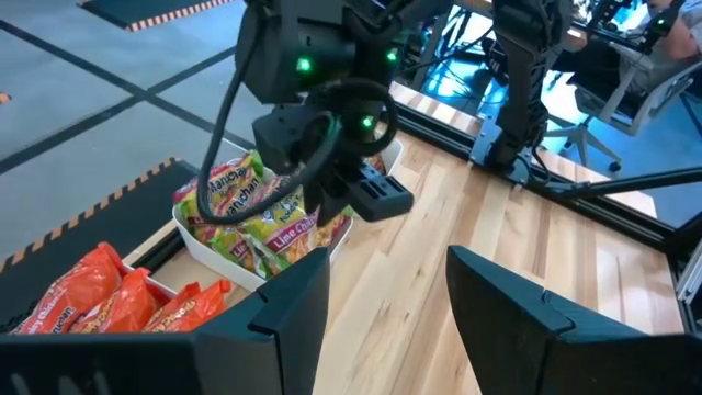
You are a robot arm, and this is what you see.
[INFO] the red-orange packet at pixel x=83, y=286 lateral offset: left 25.8 centimetres
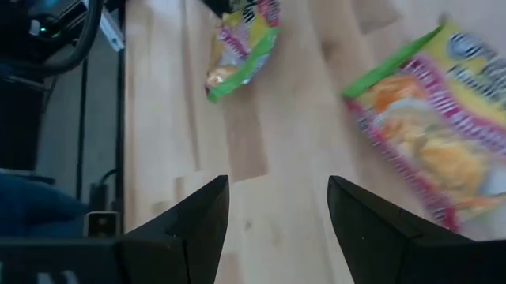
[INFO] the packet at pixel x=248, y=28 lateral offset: left 1.9 centimetres
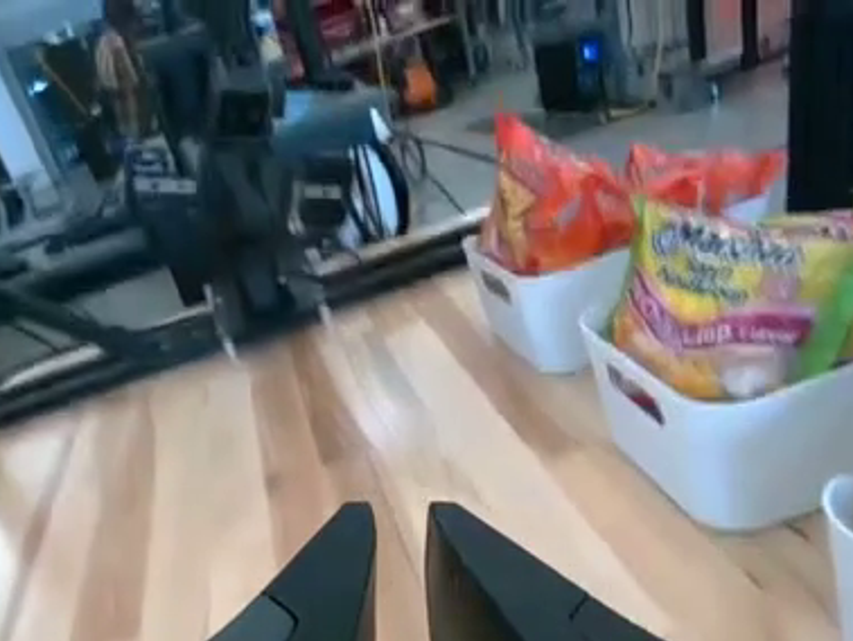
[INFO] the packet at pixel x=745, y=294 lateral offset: right 17.9 centimetres
